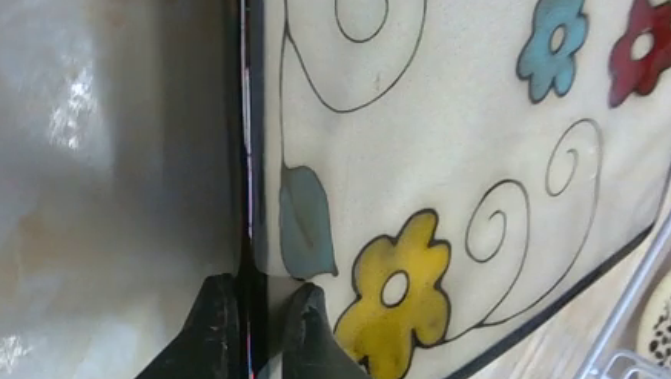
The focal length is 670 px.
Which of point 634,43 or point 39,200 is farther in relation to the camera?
point 634,43

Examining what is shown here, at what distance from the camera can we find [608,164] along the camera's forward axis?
25.3cm

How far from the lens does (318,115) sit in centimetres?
14.5

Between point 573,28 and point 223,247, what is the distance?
12.6cm

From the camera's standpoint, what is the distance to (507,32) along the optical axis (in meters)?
0.185

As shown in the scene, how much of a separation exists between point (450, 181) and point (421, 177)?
0.013 meters

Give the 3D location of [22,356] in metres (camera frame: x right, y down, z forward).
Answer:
(-0.064, 0.034, 0.127)

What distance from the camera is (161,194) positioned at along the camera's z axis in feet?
0.452

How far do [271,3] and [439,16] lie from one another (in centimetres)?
5.2

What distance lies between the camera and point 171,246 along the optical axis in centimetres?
14.4

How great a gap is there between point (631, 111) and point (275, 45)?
169 mm

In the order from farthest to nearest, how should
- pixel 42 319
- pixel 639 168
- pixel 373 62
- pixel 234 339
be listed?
pixel 639 168
pixel 373 62
pixel 42 319
pixel 234 339

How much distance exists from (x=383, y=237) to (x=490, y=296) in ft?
0.218

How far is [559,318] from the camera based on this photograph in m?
0.305

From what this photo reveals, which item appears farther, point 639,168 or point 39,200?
point 639,168

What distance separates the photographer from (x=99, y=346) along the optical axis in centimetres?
13.9

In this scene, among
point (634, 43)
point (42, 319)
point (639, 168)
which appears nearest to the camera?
point (42, 319)

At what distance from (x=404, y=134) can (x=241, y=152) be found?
0.047m

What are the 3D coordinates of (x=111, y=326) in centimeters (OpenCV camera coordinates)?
(-4.9, 3.0, 14.0)

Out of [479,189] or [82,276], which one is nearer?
[82,276]

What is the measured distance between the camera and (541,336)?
0.986ft

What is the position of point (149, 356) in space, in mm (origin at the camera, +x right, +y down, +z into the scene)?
(-44, 39, 151)

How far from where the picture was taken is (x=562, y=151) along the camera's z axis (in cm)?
22.7
